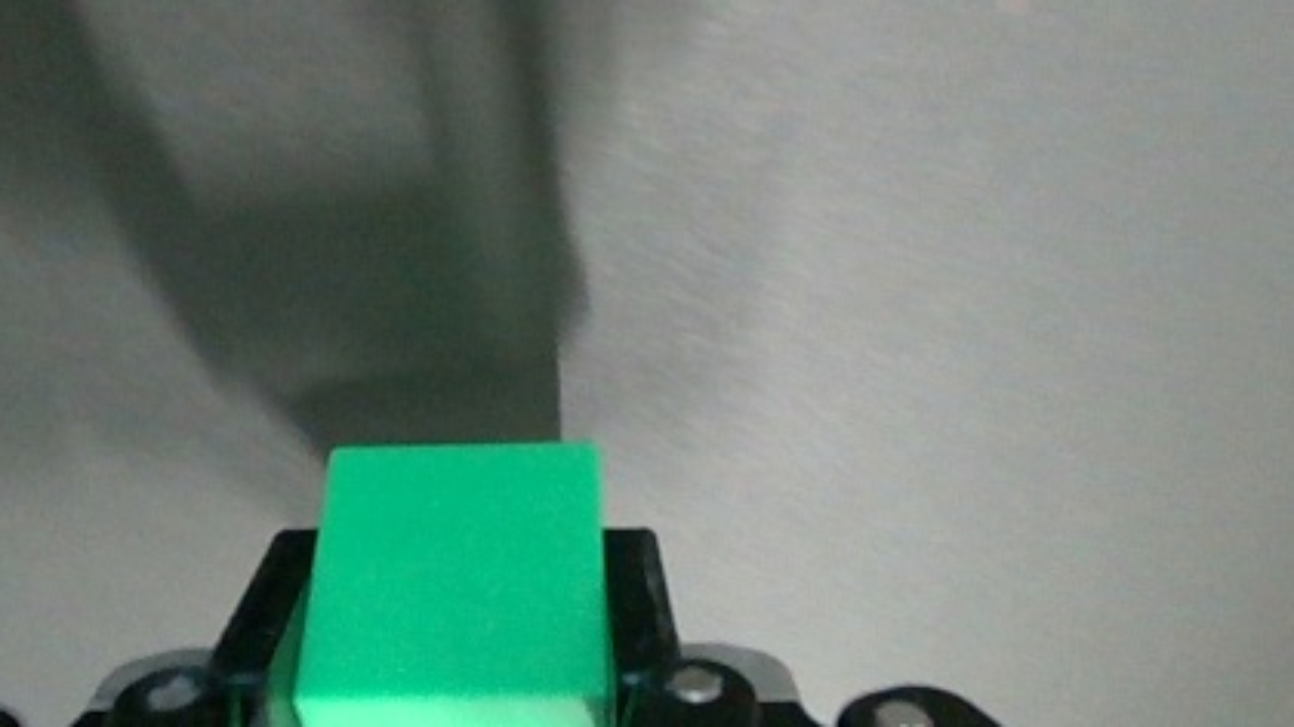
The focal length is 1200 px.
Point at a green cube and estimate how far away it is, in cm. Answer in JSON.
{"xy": [454, 685], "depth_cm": 13.1}
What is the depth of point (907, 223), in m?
0.152
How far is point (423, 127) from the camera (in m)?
0.136
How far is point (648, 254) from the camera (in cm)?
15.2
